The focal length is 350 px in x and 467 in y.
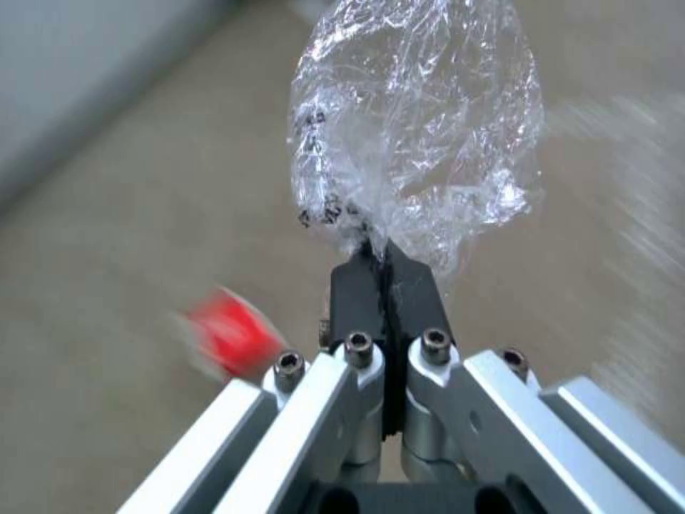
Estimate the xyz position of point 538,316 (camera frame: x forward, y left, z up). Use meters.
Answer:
(0.430, -0.240, -0.054)

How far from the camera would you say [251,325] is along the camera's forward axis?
1.754 feet

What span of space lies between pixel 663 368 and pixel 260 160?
826 millimetres

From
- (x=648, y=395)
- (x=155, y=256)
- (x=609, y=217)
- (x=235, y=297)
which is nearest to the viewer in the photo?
(x=648, y=395)

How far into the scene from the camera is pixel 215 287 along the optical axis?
2.209 ft

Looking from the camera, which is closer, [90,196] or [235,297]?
[235,297]

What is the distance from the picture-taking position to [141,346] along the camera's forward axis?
0.64 meters

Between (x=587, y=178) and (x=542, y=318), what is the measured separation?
215mm

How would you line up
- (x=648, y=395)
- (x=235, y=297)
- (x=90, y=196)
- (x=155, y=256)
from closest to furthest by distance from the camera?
(x=648, y=395) → (x=235, y=297) → (x=155, y=256) → (x=90, y=196)

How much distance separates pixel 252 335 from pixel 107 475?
25.9cm

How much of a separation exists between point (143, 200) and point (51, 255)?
0.30 m

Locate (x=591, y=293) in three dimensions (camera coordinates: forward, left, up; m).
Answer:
(0.425, -0.303, -0.033)

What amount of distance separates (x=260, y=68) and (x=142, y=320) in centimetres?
87.9

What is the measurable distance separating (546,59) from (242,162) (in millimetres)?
739

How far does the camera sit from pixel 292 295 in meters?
0.59

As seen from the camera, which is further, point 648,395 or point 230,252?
point 230,252

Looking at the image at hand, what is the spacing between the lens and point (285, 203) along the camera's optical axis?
2.478 ft

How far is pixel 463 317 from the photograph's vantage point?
0.46 metres

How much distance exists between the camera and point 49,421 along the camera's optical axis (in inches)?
24.13

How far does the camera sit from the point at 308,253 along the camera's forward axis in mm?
636

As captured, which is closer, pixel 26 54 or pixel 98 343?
pixel 98 343

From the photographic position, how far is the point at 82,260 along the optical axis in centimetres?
92.9

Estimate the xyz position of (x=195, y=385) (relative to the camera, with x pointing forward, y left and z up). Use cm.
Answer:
(54.8, 23.4, -15.0)
